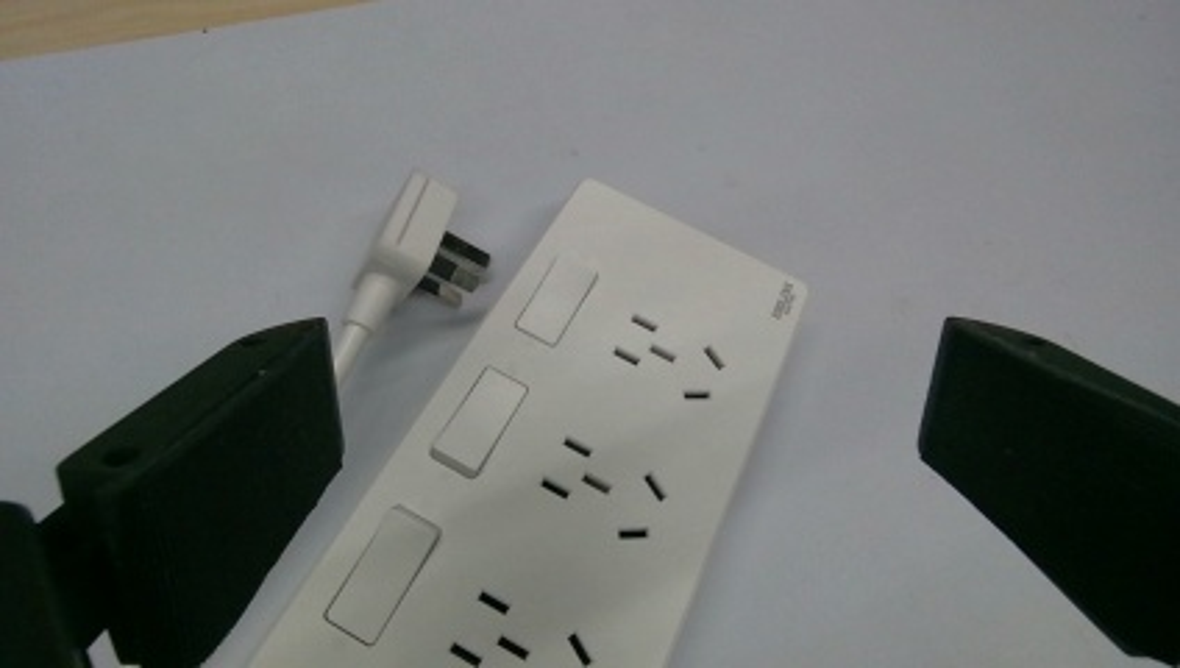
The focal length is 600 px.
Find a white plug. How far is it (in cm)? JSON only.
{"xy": [418, 257], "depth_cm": 17.6}
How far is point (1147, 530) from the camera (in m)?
0.064
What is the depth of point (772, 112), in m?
0.263
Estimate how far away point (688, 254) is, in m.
0.196
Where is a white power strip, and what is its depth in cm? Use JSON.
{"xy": [519, 552], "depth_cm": 15.0}
